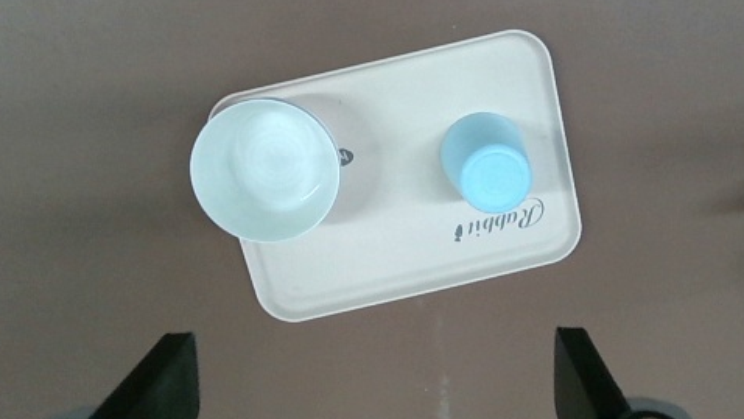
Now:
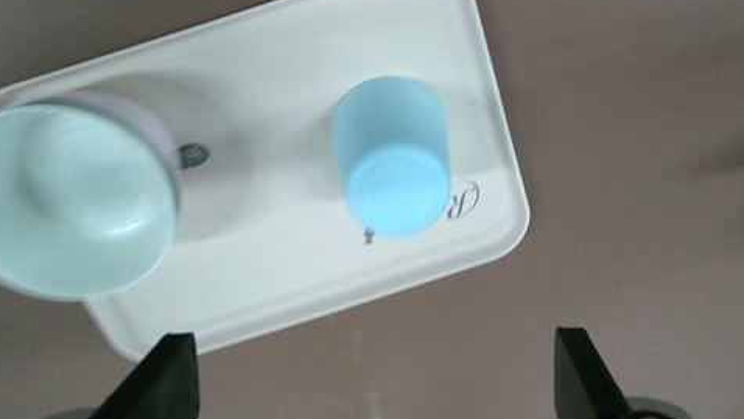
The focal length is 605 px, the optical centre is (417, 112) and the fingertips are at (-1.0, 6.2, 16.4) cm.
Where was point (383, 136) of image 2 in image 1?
[488, 140]
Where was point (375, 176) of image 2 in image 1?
[482, 165]
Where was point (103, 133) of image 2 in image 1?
[290, 130]
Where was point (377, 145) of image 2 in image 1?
[484, 144]
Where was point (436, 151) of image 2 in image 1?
[523, 155]
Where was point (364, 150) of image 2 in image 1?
[475, 148]
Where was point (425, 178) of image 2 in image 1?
[516, 170]
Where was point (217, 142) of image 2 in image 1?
[361, 149]
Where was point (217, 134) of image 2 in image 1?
[362, 144]
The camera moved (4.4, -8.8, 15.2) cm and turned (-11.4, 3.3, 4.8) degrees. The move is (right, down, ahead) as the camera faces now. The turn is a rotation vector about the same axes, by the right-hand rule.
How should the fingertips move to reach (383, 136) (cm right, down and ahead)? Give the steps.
Match in image 1: (488, 140)
Lens distortion: small
Corrected for the turn = (488, 140) rotated by (11.4, -3.3, -4.8) degrees = (450, 15)
Shift in y = 15 - 136 = -121 px
Pixels from centre = 15 - 112 = -97 px
Depth = (focal length * move down - pixels from centre * move ahead) / shift = (605 * (-8.8) - (-97) * 15.2) / (-121) = (-5324 - (-1474.4)) / (-121) = -3849.6 / (-121) = 31.8 cm
Right of the camera = (x - centre x) * depth / focal length = (383 - 417) * 31.8 / 605 = -1.8 cm
Down from the camera = (y - centre y) * depth / focal length = (136 - 112) * 31.8 / 605 = 1.3 cm
From the fingertips = (right, down, depth) - fingertips = (-1.8, 1.3, 31.8) - (-1.0, 6.2, 16.4) = (-0.8, -4.9, 15.4) cm
Between the fingers? no
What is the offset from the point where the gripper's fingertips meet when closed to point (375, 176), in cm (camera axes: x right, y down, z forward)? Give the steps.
Match in image 1: (482, 165)
Lens distortion: small
Corrected for the turn = (482, 165) rotated by (11.4, -3.3, -4.8) degrees = (446, 40)
Shift in y = 40 - 176 = -136 px
Pixels from centre = 40 - 112 = -72 px
Depth = (focal length * move down - pixels from centre * move ahead) / shift = (605 * (-8.8) - (-72) * 15.2) / (-136) = (-5324 - (-1094.4)) / (-136) = -4229.6 / (-136) = 31.1 cm
Right of the camera = (x - centre x) * depth / focal length = (375 - 417) * 31.1 / 605 = -2.2 cm
Down from the camera = (y - centre y) * depth / focal length = (176 - 112) * 31.1 / 605 = 3.3 cm
From the fingertips = (right, down, depth) - fingertips = (-2.2, 3.3, 31.1) - (-1.0, 6.2, 16.4) = (-1.2, -2.9, 14.7) cm
Between the fingers? no
